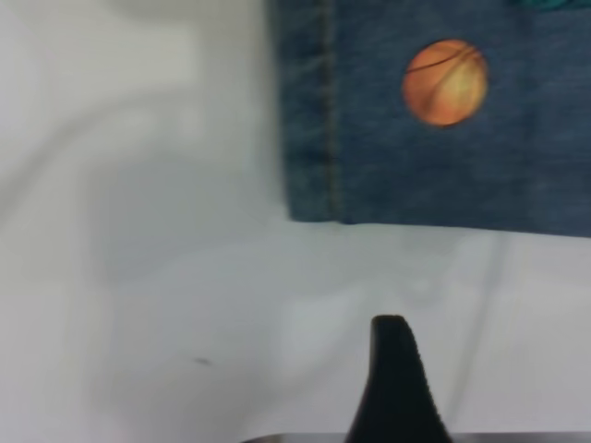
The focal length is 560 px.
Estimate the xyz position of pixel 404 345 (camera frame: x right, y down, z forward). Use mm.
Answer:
(20, 23, 110)

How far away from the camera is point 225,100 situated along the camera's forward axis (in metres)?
0.160

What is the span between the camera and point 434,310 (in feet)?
0.602

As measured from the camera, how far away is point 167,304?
0.563ft

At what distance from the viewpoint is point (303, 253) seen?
0.173 m

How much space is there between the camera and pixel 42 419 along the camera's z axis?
175 millimetres

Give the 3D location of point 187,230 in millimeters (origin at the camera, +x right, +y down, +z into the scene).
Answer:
(-33, 1, 167)

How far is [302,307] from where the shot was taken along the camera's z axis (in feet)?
0.583

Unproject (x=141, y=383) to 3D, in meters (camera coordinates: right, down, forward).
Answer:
(-0.049, 0.048, 0.176)

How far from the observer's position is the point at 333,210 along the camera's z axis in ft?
0.563

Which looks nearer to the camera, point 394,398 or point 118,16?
point 394,398

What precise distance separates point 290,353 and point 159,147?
0.076 meters

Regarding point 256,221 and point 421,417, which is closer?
point 421,417

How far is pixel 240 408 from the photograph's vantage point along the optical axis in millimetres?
183

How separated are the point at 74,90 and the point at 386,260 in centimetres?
10.3

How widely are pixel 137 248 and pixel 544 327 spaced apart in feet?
0.437

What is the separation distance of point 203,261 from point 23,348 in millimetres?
59

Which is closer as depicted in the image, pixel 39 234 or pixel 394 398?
pixel 394 398

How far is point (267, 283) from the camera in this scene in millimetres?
174

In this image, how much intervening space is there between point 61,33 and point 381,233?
0.348ft

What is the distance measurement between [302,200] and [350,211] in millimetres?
15
